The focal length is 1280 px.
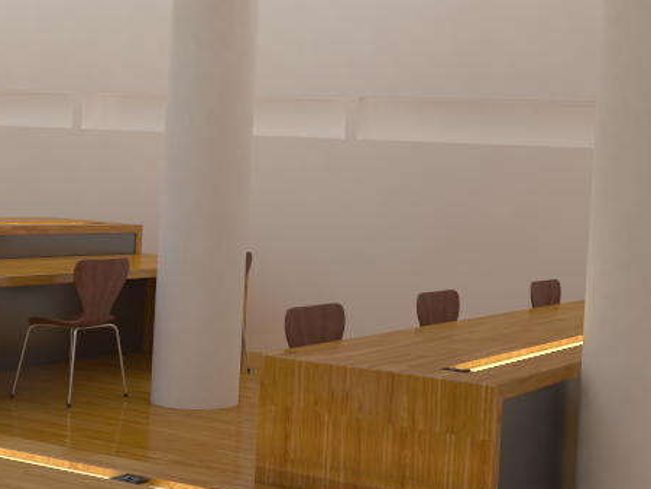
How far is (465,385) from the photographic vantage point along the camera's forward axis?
3484mm

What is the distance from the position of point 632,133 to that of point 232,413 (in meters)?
3.03

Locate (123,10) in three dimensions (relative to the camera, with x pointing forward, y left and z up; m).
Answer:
(8.77, 1.37, 1.59)

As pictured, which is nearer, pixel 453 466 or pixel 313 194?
pixel 453 466

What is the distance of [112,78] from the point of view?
883 centimetres

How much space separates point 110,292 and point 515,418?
314 cm

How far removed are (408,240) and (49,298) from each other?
6.88ft

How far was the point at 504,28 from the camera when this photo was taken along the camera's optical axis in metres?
7.32

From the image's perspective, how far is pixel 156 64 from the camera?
8632 mm

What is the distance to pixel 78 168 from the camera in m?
9.00

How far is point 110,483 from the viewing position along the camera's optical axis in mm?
3735

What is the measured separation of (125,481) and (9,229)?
3.54 m

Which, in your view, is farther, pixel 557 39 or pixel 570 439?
pixel 557 39

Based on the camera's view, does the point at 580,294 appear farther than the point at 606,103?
Yes

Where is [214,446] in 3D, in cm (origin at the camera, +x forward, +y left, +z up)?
(539, 46, -83)

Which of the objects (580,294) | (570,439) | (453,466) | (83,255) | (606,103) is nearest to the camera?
(453,466)

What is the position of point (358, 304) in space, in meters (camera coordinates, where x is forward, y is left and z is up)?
(7.86, -0.20, -0.37)

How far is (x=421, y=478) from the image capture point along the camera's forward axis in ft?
11.7

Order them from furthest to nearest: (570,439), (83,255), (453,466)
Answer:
(83,255), (570,439), (453,466)

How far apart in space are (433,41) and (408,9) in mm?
261

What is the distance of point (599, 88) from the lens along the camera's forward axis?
3.80 metres

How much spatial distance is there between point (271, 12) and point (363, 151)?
1.13m

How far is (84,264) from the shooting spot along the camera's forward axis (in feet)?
20.0
